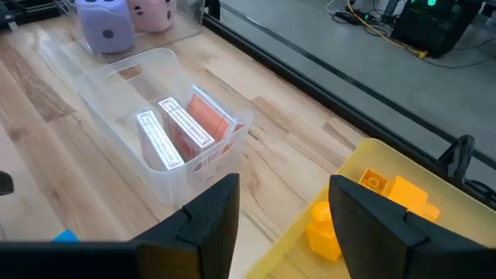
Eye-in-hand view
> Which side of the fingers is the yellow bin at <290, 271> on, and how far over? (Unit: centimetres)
Right 2.4 centimeters
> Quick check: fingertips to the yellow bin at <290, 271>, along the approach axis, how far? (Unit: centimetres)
14.1 centimeters
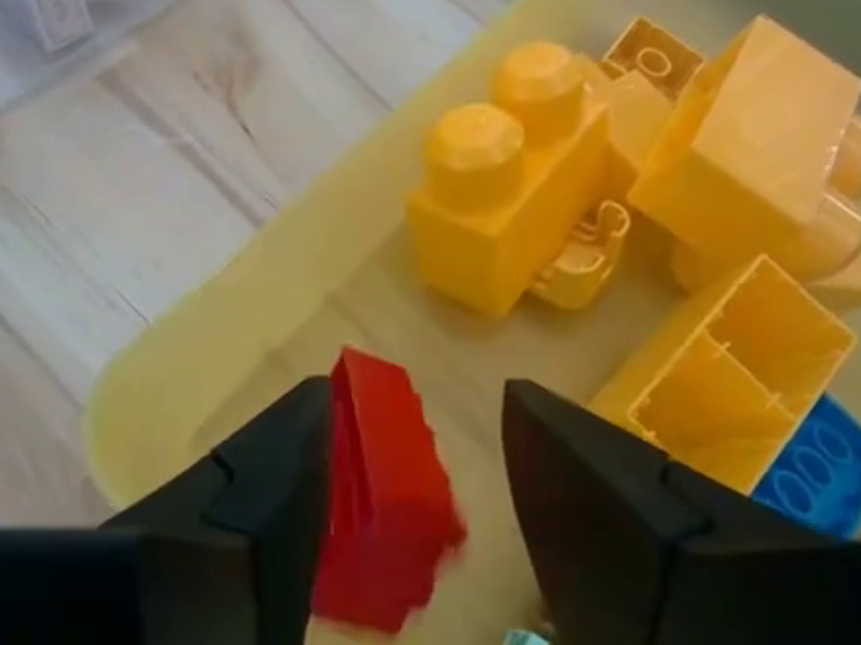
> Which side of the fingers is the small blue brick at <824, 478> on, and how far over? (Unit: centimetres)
Right 12.0 centimeters
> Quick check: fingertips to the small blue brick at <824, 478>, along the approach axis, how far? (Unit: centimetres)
5.4 centimeters
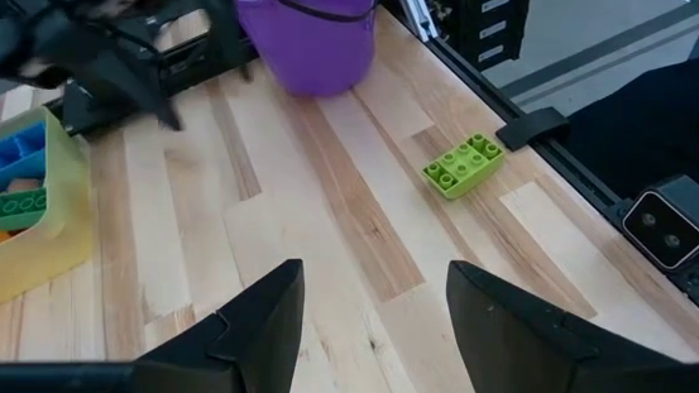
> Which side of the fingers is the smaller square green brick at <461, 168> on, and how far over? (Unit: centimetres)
Right 8.7 centimeters
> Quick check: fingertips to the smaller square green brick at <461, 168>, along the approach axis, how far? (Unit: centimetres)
23.2 centimeters
